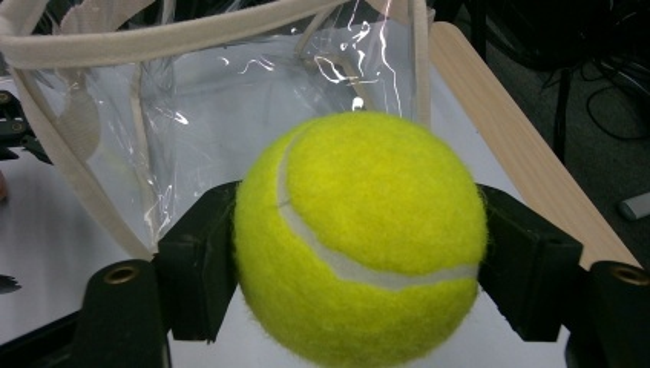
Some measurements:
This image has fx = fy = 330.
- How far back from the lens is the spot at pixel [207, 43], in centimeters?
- Maybe 13 cm.
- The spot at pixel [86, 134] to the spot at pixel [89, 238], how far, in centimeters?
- roughly 18 cm
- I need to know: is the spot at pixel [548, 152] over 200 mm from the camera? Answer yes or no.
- Yes.
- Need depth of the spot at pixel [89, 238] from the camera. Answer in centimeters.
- Close to 29 cm.
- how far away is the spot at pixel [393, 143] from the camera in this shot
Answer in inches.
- The depth is 3 in.
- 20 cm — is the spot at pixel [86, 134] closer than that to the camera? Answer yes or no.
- Yes.
